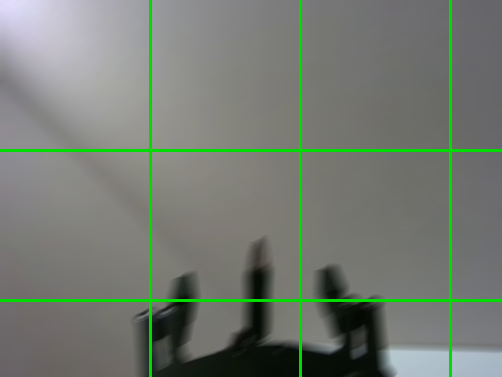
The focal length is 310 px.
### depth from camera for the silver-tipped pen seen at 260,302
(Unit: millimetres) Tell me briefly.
The depth is 150 mm.

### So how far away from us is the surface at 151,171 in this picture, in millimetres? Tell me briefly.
Its depth is about 650 mm.

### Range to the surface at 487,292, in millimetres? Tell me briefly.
I'd estimate 336 mm.

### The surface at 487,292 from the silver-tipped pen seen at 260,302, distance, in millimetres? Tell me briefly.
My estimate is 322 mm.

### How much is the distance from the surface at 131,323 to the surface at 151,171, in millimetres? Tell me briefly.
It comes to 390 mm.

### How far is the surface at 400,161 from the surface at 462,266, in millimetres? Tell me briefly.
143 mm

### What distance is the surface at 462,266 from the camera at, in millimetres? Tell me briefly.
332 mm from the camera.

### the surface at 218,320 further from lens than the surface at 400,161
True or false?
true

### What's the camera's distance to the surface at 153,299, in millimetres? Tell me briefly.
Roughly 795 mm from the viewpoint.

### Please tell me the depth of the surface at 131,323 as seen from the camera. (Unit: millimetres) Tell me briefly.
It's 753 mm away.

